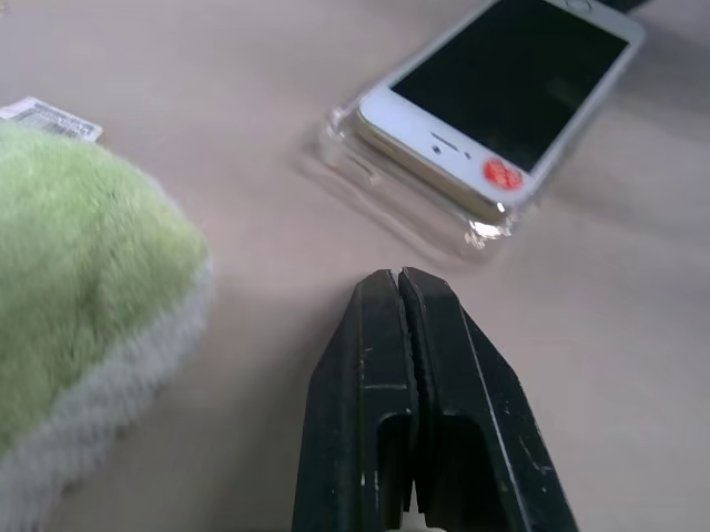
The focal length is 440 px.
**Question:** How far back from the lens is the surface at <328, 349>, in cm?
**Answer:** 7.2

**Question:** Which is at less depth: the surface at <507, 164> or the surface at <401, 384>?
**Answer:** surface at <401, 384>

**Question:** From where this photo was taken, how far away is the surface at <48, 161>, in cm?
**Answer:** 8.2

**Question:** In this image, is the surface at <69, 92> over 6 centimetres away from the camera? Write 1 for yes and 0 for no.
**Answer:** 1

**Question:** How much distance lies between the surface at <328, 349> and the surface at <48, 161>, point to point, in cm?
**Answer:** 6.4

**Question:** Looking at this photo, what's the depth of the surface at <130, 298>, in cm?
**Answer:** 7.8

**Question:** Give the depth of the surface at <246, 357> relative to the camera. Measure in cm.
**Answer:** 8.9

